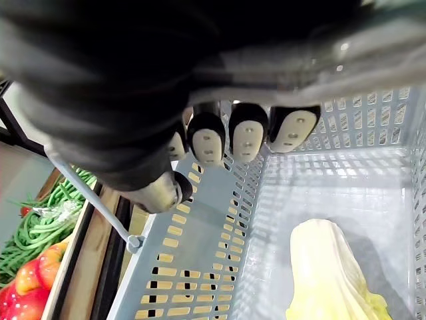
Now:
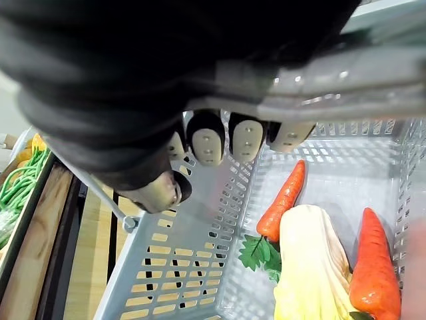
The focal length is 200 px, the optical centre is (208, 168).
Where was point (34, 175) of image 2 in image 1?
hidden
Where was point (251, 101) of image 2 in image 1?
on the gripper
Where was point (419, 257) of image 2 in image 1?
out of view
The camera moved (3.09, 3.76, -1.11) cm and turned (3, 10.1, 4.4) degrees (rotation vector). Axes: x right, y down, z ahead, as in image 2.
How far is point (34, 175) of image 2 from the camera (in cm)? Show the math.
In image 1: hidden, so can't triangulate
Depth ≈ 44.8 cm
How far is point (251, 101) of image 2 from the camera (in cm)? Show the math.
In image 1: it moves with the camera, so can't triangulate
Depth ≈ 6.3 cm
